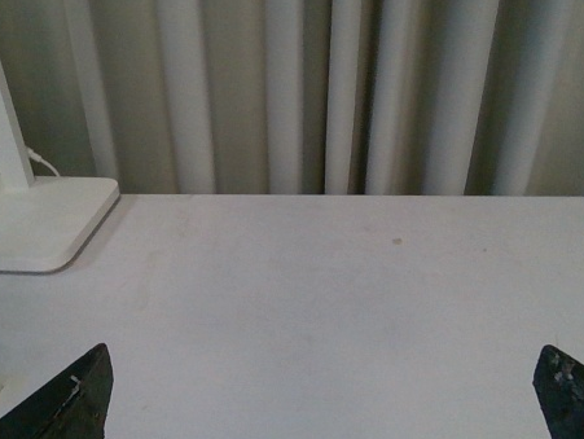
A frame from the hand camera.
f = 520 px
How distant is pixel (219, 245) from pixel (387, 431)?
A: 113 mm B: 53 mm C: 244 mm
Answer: C
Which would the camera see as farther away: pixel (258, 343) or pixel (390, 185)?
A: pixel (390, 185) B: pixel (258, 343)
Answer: A
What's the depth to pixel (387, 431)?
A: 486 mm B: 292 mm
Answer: B
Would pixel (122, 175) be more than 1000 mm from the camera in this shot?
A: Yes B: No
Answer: B
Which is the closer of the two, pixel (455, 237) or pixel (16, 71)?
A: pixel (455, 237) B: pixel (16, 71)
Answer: A
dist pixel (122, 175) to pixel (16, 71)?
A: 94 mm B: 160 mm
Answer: B
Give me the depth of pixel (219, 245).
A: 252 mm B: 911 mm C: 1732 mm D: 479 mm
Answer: D
